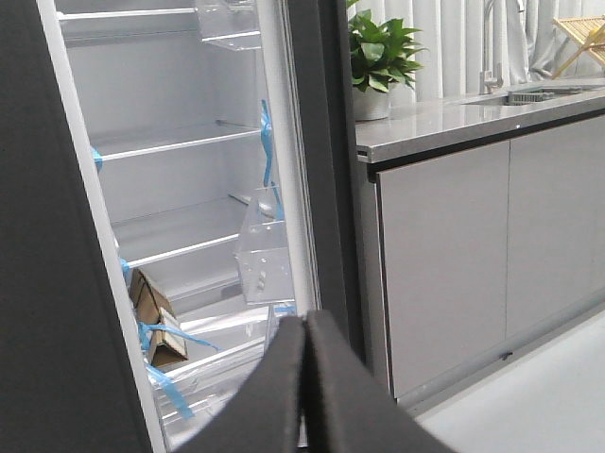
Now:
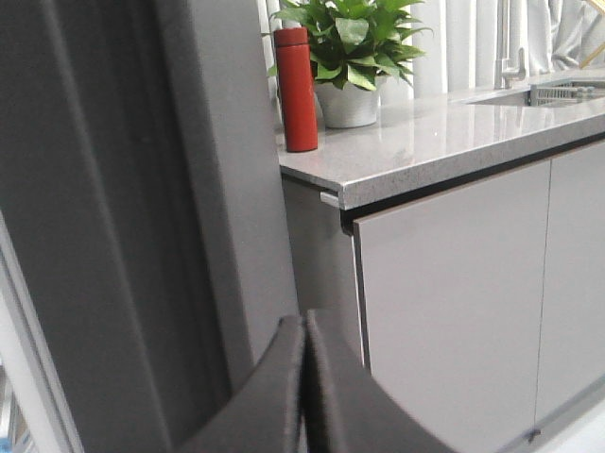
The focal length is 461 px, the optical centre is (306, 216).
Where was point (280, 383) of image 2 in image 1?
on the gripper
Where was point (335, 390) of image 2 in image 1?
on the gripper
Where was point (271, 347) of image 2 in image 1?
on the gripper
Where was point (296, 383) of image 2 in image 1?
on the gripper
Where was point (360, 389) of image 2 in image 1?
on the gripper
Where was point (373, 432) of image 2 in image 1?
on the gripper
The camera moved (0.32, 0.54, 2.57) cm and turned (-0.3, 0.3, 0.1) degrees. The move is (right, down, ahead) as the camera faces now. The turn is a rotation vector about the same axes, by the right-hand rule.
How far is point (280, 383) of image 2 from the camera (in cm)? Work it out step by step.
In image 1: it moves with the camera, so can't triangulate
Estimated depth ~ 8.1 cm
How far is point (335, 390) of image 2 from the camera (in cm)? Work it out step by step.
In image 1: it moves with the camera, so can't triangulate
Estimated depth ~ 7.8 cm
